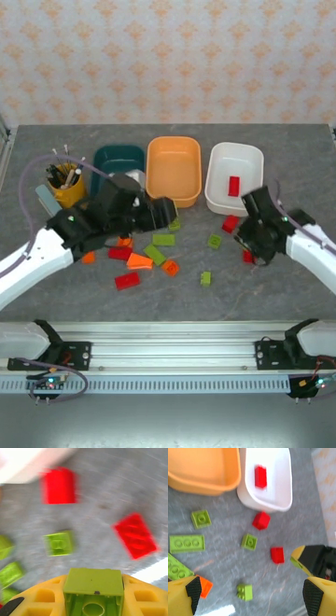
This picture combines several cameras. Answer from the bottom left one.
<question>Along the viewing direction, how far away is the green brick at (93, 582)?
Options: 7.6 centimeters | 12.3 centimeters</question>
<answer>7.6 centimeters</answer>
<question>How far is point (38, 458) from where the picture was taken?
Options: 14.0 centimeters | 4.2 centimeters | 7.7 centimeters</question>
<answer>14.0 centimeters</answer>
<question>How far away from the viewer does point (114, 611) sit?
Options: 15.9 centimeters | 7.8 centimeters | 3.8 centimeters | 32.5 centimeters</question>
<answer>7.8 centimeters</answer>
